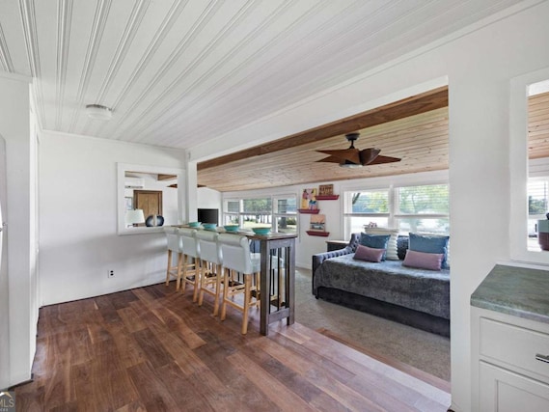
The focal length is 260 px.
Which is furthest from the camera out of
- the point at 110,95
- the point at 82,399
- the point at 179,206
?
the point at 179,206

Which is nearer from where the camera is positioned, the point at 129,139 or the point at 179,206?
the point at 129,139

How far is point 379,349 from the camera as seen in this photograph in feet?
9.14

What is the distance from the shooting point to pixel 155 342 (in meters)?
2.43

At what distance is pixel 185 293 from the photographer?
12.4 ft

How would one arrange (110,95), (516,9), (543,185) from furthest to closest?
(543,185) → (110,95) → (516,9)

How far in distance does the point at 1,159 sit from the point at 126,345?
181cm

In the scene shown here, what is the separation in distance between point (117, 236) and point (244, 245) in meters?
2.40

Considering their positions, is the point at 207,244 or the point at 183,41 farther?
the point at 207,244

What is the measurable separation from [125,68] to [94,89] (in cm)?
56

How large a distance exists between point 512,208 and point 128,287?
4448mm

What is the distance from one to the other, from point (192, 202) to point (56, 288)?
7.22ft

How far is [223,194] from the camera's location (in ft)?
29.8

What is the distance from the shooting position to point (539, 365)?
0.94 metres

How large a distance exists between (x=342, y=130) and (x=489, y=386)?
2.54 metres

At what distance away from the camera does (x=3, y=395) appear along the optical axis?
1341 mm

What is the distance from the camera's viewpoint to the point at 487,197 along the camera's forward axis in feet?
4.87

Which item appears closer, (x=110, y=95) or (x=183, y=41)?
(x=183, y=41)

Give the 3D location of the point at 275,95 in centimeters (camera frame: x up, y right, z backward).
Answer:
(98, 0, -232)

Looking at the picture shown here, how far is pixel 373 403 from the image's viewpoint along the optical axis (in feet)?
5.61

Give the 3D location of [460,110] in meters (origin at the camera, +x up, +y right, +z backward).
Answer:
(0.55, 1.06, -1.55)

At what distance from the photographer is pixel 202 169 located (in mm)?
5616

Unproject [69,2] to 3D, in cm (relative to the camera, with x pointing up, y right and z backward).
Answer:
(98, -98, -121)
